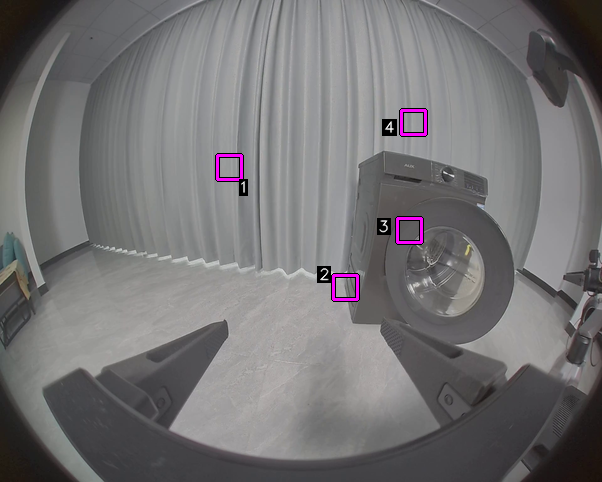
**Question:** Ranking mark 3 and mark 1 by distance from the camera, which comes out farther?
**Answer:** Mark 1.

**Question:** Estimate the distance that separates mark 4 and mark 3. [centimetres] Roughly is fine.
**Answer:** Approx. 93 centimetres.

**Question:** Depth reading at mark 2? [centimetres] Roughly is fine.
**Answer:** Approx. 112 centimetres.

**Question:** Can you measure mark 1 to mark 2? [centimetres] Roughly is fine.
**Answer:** Approx. 120 centimetres.

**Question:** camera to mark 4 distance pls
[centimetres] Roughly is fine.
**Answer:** Approx. 85 centimetres.

